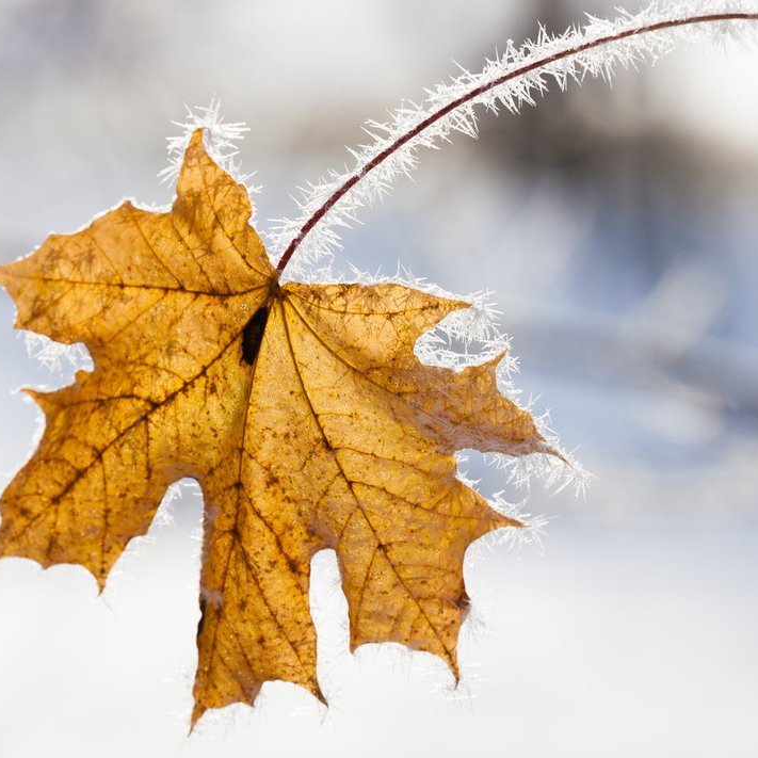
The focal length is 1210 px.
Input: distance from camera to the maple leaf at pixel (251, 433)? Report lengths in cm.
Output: 22.6
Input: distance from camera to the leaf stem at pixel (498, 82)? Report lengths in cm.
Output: 20.9
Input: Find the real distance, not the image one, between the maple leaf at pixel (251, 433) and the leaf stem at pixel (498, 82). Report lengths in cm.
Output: 7.9
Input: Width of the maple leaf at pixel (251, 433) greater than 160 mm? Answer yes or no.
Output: No.
